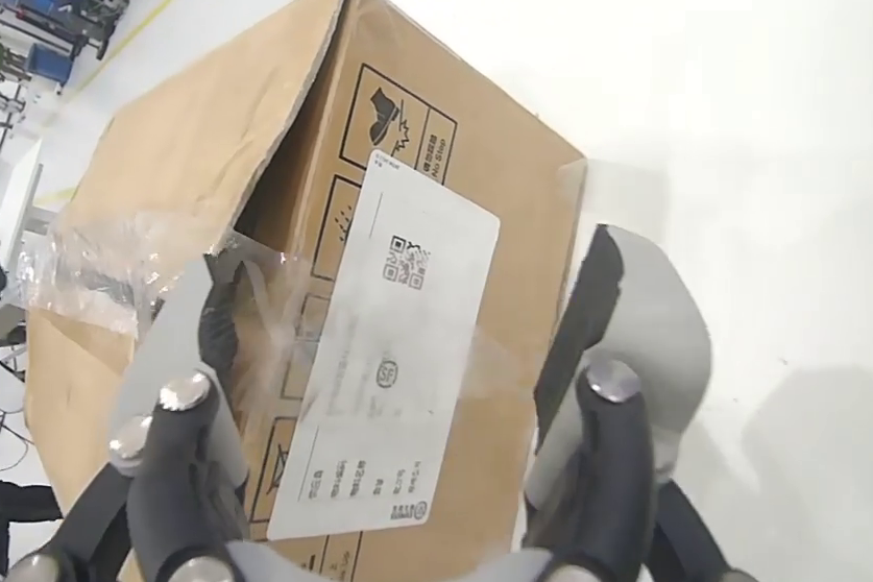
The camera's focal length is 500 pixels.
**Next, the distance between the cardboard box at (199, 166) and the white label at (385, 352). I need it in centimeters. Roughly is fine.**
Around 9 centimeters.

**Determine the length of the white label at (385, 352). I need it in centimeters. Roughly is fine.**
Around 13 centimeters.

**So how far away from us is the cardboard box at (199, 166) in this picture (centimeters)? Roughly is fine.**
Around 18 centimeters.

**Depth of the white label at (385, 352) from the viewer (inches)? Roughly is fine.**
Around 7 inches.

